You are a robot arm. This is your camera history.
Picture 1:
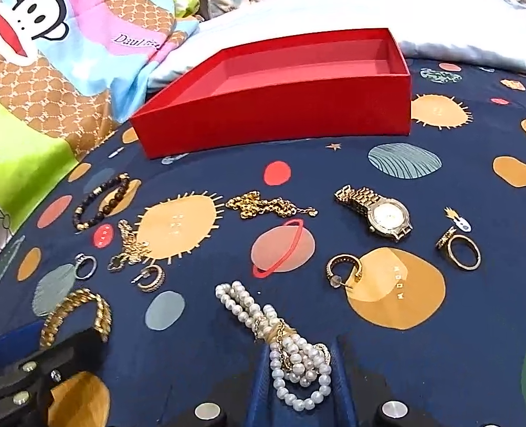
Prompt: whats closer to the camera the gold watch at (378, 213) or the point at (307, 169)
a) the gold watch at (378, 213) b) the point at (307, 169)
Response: a

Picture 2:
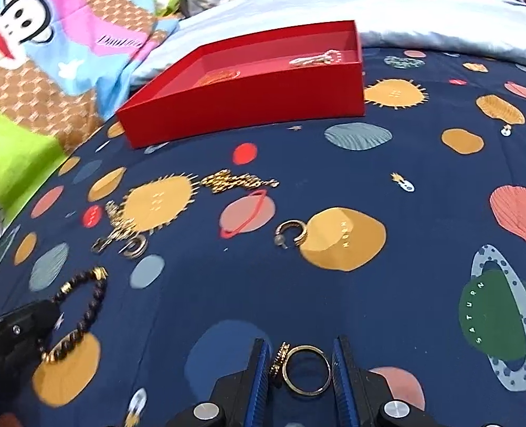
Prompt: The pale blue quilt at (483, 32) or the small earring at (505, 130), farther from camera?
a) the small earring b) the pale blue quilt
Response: b

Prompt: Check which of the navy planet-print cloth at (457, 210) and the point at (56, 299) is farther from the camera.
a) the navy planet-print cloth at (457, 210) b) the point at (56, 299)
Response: b

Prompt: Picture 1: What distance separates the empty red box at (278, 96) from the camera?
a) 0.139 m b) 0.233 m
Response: b

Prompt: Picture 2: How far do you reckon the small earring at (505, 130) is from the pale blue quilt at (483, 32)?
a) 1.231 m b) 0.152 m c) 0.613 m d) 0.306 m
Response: d

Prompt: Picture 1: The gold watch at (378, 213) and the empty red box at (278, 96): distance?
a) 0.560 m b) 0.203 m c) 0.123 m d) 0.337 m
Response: c

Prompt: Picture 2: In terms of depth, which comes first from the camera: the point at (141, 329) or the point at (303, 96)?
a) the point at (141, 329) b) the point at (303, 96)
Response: a

